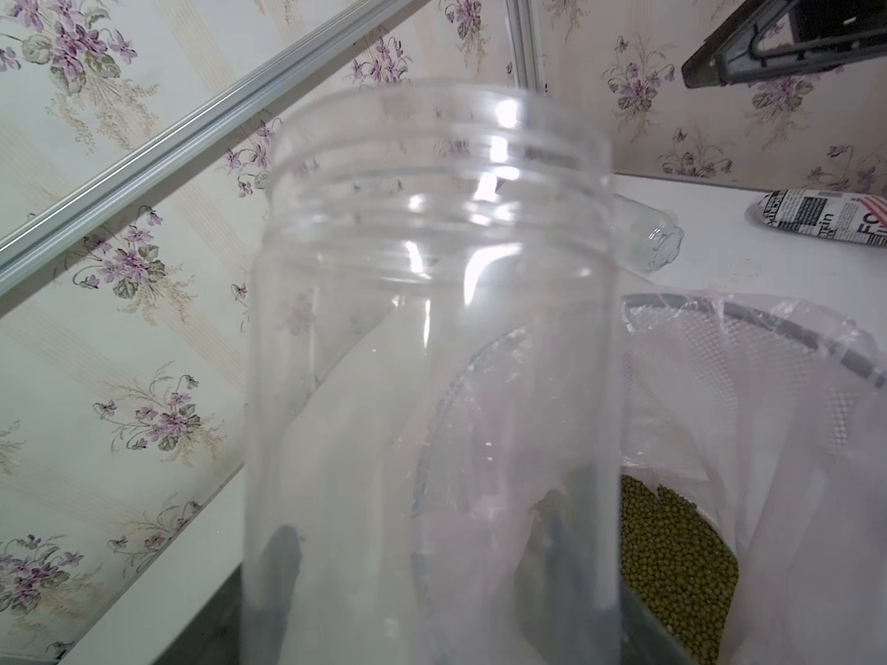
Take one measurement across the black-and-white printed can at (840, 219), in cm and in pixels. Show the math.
Real span ≈ 6.1 cm
Opposite edges: (838, 241), (844, 192)
Span in pixels = sqrt((844 - 838)^2 + (241 - 192)^2) = 49 px
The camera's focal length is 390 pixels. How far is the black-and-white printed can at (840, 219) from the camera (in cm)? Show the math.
Depth = focal length * real span / span in pixels = 390 * 6.1 / 49 = 48.6 cm
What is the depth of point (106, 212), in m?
0.41
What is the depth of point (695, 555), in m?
0.33
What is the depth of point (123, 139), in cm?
42.8
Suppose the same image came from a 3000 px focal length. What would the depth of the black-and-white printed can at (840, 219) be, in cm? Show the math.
Depth = focal length * real span / span in pixels = 3000 * 6.1 / 49 = 373.5 cm
